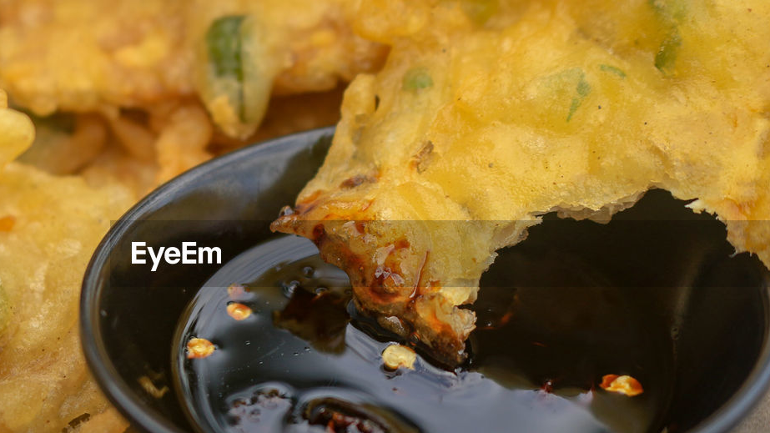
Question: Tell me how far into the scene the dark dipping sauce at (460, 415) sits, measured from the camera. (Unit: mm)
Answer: The depth is 170 mm.

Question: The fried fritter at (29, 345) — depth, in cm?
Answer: Close to 18.6 cm.

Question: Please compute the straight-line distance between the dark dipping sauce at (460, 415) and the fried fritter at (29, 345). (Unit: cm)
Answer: My estimate is 5.9 cm.

